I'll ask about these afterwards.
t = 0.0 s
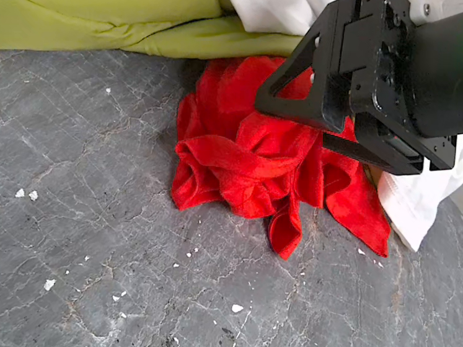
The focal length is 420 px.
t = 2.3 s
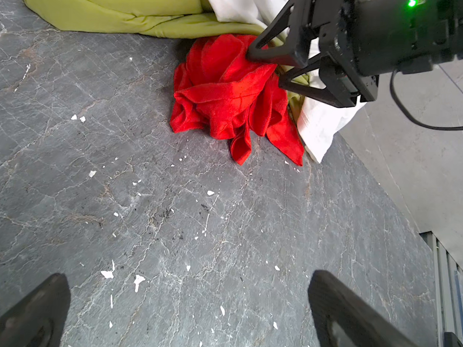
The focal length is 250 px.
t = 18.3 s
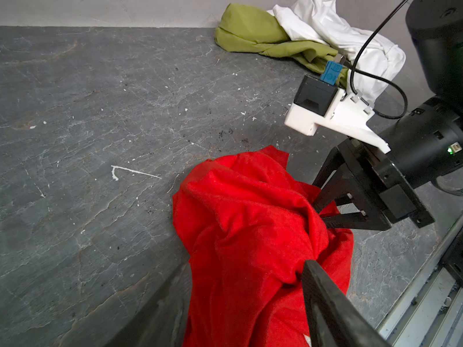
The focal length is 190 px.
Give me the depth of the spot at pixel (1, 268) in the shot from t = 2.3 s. 5.3 inches.
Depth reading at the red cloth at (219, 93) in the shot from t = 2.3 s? 10.2 inches.
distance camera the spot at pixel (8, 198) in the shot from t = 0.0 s 8.8 inches.
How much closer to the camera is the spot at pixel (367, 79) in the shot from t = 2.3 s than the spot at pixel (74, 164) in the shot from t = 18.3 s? 1.7 inches.
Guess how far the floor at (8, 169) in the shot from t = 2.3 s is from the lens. 6.1 inches.
